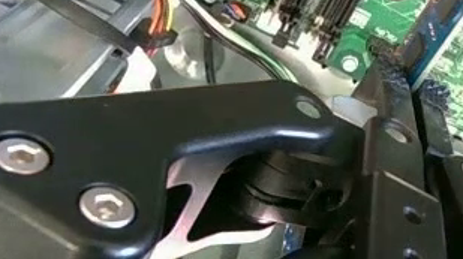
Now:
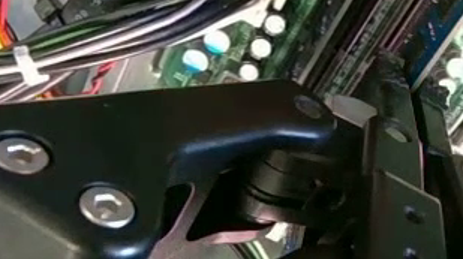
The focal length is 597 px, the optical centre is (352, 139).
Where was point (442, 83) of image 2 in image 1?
out of view
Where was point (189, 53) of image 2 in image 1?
out of view
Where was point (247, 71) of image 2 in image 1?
out of view
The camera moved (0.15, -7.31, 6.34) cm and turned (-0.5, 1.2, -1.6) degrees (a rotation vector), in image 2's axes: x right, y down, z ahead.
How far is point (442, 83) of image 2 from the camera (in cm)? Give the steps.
In image 1: out of view, so can't triangulate
Estimated depth ≈ 18.9 cm
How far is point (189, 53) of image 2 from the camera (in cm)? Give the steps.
In image 1: out of view, so can't triangulate
Estimated depth ≈ 18.0 cm
